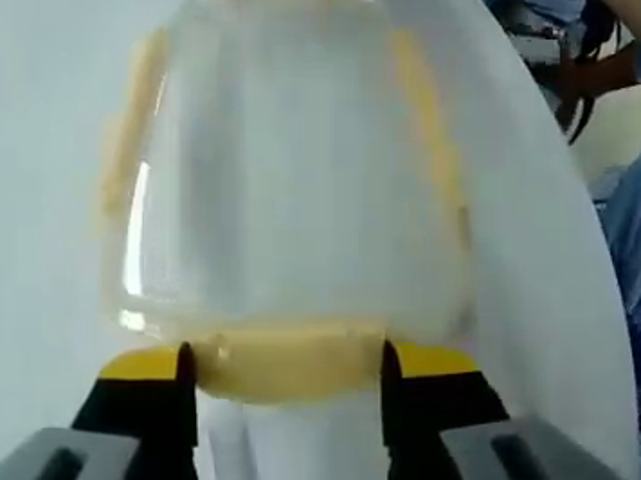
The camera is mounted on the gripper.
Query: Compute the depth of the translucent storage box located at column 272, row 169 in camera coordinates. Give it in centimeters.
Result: Its depth is about 21.0 cm.
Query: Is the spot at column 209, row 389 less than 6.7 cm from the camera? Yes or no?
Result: No.
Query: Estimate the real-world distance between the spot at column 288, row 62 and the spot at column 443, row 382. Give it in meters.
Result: Best guess: 0.224 m.
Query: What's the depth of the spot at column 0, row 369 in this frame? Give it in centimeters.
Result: Looks like 17.3 cm.
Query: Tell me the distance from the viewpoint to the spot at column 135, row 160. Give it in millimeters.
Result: The spot at column 135, row 160 sits about 219 mm away.
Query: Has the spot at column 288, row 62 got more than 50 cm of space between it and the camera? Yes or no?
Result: No.
